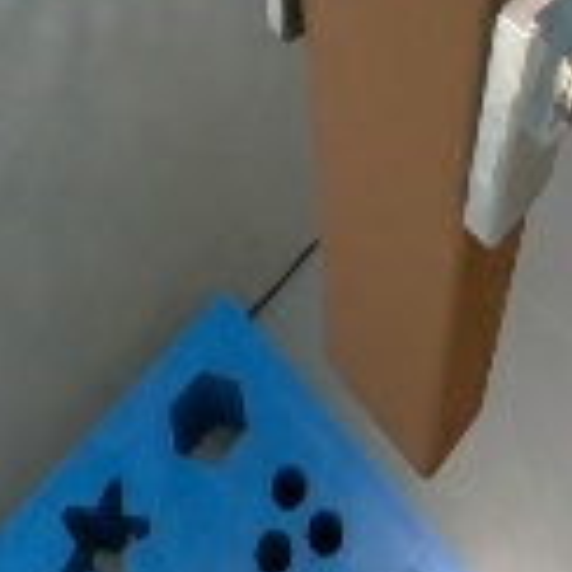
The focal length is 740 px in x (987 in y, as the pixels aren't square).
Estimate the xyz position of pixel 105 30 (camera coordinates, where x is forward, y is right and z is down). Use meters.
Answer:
(0.432, -0.104, -0.112)

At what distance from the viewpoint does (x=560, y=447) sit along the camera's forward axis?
42.9 cm

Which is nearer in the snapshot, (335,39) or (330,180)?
(335,39)

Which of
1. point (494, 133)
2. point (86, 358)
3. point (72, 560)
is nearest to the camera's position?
point (494, 133)

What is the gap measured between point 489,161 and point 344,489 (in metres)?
0.271

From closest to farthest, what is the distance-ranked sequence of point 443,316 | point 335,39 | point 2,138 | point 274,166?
point 335,39
point 443,316
point 2,138
point 274,166

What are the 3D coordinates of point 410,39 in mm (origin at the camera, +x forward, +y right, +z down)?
(128, 22, -33)

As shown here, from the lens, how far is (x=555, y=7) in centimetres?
10.0

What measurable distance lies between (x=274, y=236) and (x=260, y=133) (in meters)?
0.051

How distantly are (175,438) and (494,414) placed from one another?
189 millimetres

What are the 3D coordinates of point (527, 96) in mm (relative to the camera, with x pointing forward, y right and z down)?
(110, 37, -22)

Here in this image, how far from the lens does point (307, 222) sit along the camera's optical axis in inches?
19.57

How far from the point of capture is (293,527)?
1.226 feet

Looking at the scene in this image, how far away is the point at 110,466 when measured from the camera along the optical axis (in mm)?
398

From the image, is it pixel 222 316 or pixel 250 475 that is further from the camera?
pixel 222 316

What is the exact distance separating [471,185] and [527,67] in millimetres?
32

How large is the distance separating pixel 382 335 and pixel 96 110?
28.0 centimetres

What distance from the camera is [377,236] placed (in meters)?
0.176

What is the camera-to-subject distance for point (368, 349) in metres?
0.214

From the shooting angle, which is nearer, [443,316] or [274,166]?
[443,316]

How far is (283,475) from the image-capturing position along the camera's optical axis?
0.395 m

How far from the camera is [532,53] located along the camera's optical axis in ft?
0.336

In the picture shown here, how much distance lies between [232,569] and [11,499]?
0.449 ft
